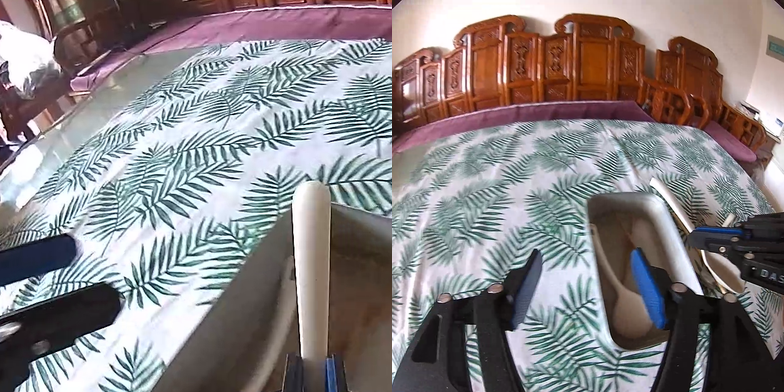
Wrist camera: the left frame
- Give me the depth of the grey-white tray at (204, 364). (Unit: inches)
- 8.4 in
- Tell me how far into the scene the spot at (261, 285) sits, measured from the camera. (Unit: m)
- 0.241 m
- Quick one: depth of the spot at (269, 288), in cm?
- 24.7 cm
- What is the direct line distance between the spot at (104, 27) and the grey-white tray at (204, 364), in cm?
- 173.0 cm
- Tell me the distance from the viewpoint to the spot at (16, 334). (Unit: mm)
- 115 mm
